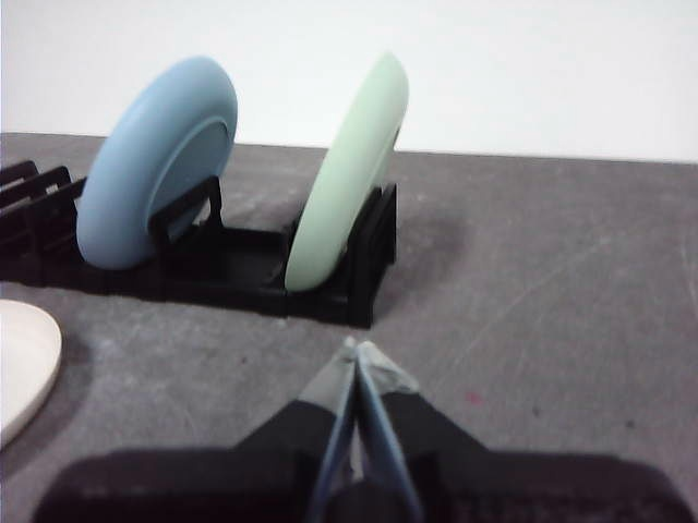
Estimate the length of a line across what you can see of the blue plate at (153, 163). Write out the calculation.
Real size ≈ 18.2 cm
Opposite edges: (80, 252), (228, 77)
Size in pixels = √((228 - 80)² + (252 - 77)²) = 229 px
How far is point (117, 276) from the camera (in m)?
0.419
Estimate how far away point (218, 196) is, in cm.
48.7
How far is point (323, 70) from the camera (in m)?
0.765
